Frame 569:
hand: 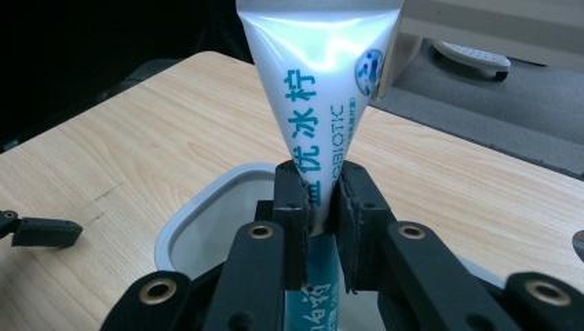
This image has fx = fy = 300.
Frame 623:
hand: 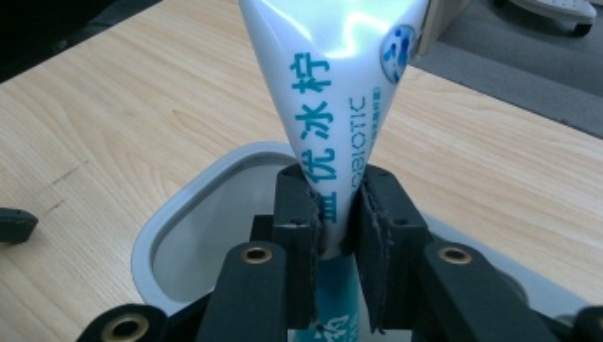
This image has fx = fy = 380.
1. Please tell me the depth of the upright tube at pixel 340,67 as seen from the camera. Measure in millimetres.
72
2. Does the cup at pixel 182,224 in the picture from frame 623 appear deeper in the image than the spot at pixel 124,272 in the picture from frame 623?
No
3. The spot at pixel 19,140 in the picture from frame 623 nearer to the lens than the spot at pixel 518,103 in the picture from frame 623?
Yes
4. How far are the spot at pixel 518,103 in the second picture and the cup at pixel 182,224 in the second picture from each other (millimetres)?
1361
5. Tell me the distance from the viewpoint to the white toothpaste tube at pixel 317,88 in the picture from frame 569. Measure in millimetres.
75
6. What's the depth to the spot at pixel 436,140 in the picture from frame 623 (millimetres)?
308
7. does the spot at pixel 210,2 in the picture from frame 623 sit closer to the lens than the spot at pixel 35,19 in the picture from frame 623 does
Yes
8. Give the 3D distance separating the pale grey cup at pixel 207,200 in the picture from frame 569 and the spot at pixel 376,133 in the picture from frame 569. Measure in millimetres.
255
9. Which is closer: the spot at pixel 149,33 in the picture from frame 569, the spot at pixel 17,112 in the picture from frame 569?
spot at pixel 17,112 in the picture from frame 569
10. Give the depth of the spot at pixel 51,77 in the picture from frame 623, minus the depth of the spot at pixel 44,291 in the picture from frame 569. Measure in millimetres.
129
